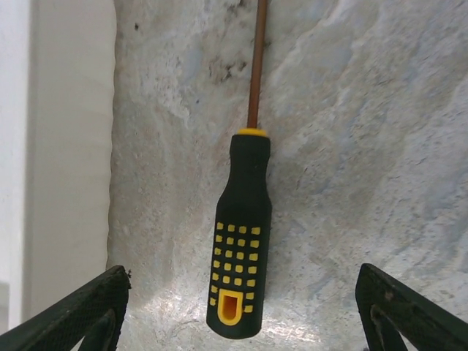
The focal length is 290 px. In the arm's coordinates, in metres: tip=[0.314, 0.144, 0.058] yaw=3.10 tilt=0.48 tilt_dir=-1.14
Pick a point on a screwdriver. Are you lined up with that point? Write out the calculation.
Screwdriver: at (240, 234)
Where the gripper would land: (257, 256)
Gap right in the picture ≈ -0.007 m
Gap up in the picture ≈ 0.010 m
Picture right, in the arm's axes = (cos(yaw), sin(yaw)) = (cos(3.10), sin(3.10)) = (-0.999, 0.042)
Picture up, in the arm's axes = (-sin(yaw), cos(yaw)) = (-0.042, -0.999)
Move = gap right × picture right + gap up × picture up = -0.007 × (-0.999, 0.042) + 0.010 × (-0.042, -0.999) = (0.007, -0.010) m
Goal = tip + move = (0.314, 0.144) + (0.007, -0.010) = (0.321, 0.134) m
Length of the move = √(0.007² + (-0.010)²) = 0.012 m
Lined up (within 0.02 m)? 0.012 < 0.02, so yes
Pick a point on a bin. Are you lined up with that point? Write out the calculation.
Bin: at (66, 146)
Where the gripper would land: (257, 256)
Gap right in the picture ≈ -0.075 m
Gap up in the picture ≈ 0.047 m
Picture right, in the arm's axes = (cos(yaw), sin(yaw)) = (cos(3.10), sin(3.10)) = (-0.999, 0.042)
Picture up, in the arm's axes = (-sin(yaw), cos(yaw)) = (-0.042, -0.999)
Move = gap right × picture right + gap up × picture up = -0.075 × (-0.999, 0.042) + 0.047 × (-0.042, -0.999) = (0.073, -0.050) m
Goal = tip + move = (0.314, 0.144) + (0.073, -0.050) = (0.387, 0.094) m
Length of the move = √(0.073² + (-0.050)²) = 0.088 m
Lined up (within 0.02 m)? 0.088 ≥ 0.02, so no
